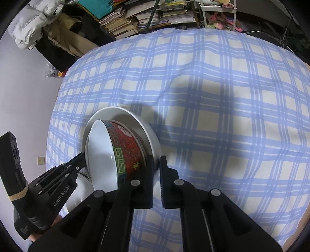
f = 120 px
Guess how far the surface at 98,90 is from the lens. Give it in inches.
It's roughly 9.6 inches from the lens.
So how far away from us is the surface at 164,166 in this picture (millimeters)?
Roughly 101 millimeters from the viewpoint.
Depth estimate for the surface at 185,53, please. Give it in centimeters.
Roughly 17.8 centimeters from the viewpoint.
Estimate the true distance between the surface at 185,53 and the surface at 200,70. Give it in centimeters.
Just about 4.9 centimeters.
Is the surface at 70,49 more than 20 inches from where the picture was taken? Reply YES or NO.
YES
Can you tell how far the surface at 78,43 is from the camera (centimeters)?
Somewhere near 64.3 centimeters.
